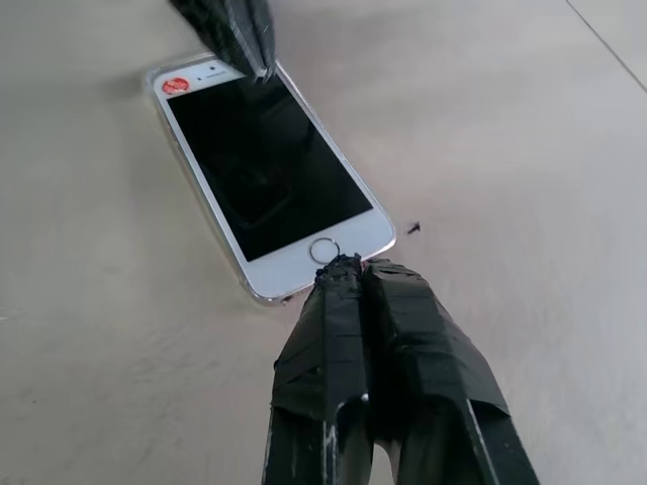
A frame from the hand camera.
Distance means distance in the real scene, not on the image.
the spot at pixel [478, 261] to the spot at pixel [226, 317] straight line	3.7 inches.
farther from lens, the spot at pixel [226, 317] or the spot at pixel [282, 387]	The spot at pixel [226, 317].
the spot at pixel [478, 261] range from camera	5.9 inches.
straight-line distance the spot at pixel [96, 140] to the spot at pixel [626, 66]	10.2 inches.
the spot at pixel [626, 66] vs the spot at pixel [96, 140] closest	The spot at pixel [96, 140].
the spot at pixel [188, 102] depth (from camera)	6.8 inches.
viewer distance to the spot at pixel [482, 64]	7.7 inches.
